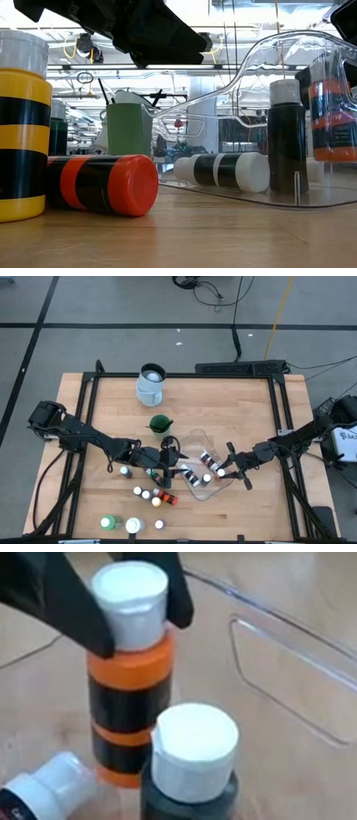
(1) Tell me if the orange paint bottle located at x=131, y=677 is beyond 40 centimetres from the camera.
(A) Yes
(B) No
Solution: B
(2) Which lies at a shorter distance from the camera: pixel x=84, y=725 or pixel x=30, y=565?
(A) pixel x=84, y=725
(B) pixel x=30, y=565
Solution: B
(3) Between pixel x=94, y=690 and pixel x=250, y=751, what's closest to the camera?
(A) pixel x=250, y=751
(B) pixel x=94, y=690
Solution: B
